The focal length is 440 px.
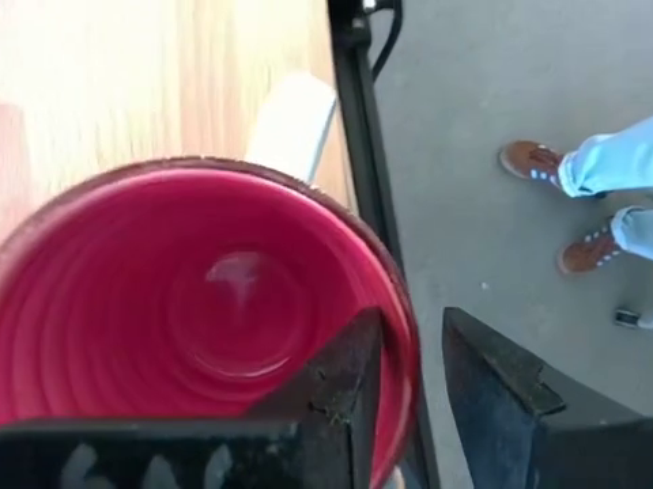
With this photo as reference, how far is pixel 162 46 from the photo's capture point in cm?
18.7

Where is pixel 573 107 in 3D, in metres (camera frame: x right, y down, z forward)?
(0.667, -0.370, 1.124)

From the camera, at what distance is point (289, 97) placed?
7.31 inches

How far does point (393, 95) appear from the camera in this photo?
1087 mm

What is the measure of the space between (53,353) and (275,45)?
14.2cm

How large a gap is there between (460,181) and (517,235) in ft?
0.695

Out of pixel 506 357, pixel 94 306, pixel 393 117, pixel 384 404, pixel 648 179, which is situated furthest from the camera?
pixel 393 117

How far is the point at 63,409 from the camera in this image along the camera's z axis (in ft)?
0.384

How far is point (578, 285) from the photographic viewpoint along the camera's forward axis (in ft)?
3.702

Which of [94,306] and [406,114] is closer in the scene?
[94,306]

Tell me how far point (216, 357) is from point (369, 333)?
0.257ft

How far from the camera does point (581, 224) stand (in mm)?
1128

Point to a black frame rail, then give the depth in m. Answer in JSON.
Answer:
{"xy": [362, 150], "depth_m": 0.227}

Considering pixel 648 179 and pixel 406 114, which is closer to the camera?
pixel 648 179

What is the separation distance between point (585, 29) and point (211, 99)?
1.311 meters

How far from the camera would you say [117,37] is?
18.6 cm

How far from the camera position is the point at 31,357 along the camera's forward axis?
0.115 meters

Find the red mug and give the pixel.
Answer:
(192, 313)

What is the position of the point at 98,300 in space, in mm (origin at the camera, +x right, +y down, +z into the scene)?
(-63, 16, 129)
